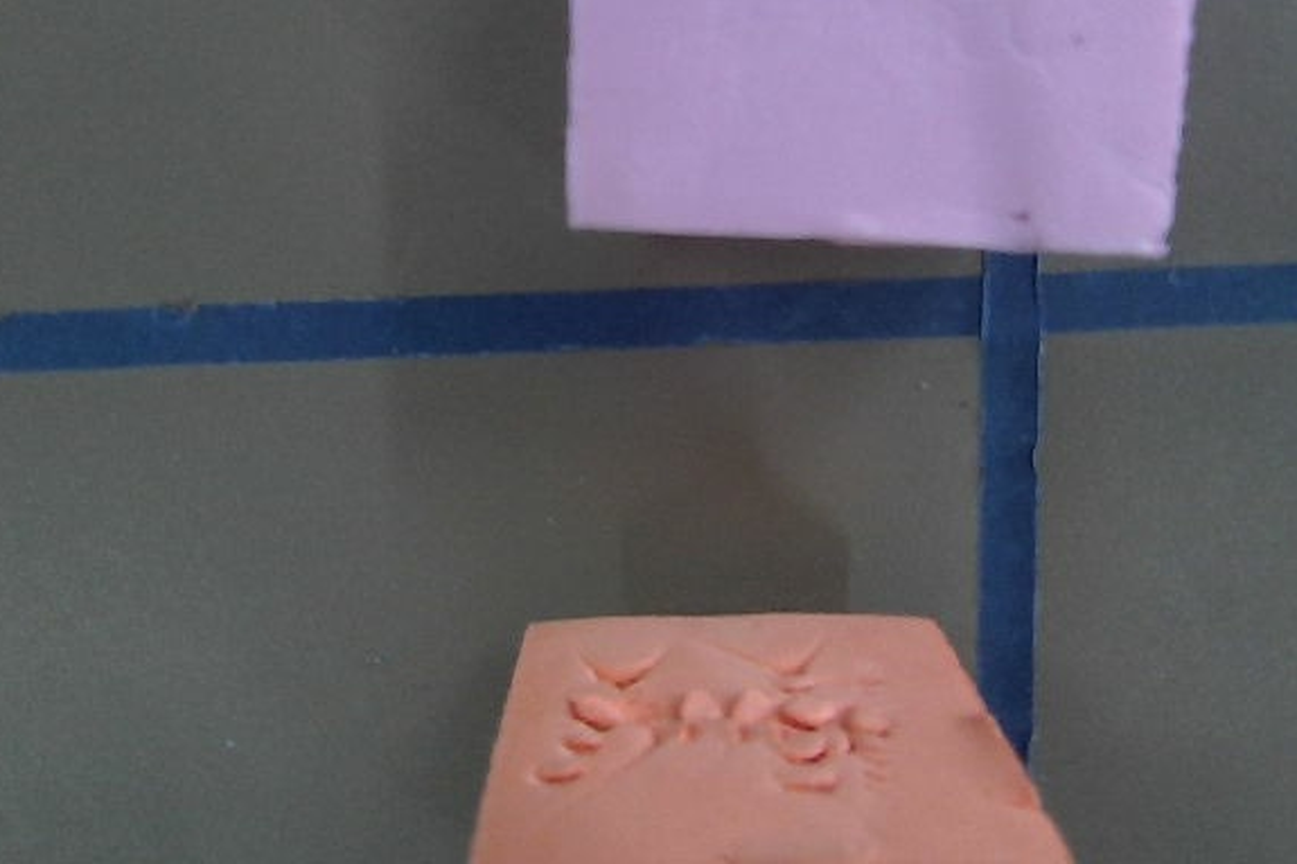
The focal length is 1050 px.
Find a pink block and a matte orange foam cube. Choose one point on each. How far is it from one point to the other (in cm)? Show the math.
Pink block: pixel (883, 12), depth ~ 10.3 cm
Matte orange foam cube: pixel (662, 738), depth ~ 12.0 cm
Offset across the image ~ 8.1 cm
Depth offset = 12.0 - 10.3 = 1.7 cm
Distance = sqrt(offset across the image**2 + depth offset**2) = sqrt(8.1**2 + 1.7**2) = 8.3 cm
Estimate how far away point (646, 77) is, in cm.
10.4
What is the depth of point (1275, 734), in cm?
18.3
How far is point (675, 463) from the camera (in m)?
0.17
